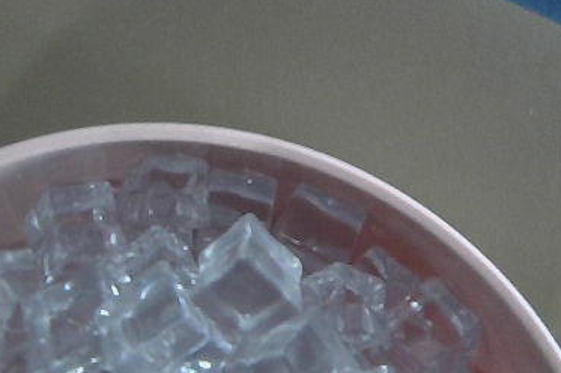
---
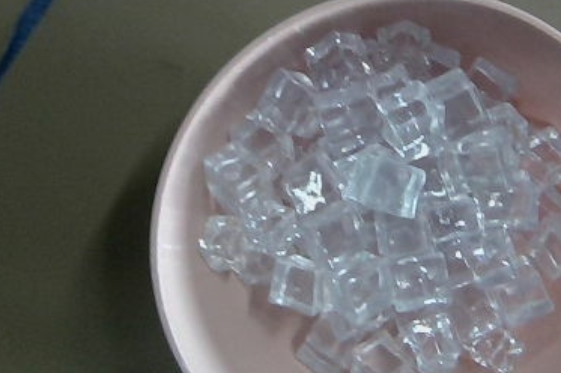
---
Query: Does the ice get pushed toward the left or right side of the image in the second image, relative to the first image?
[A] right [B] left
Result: A
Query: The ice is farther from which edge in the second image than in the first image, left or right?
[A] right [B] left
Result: B
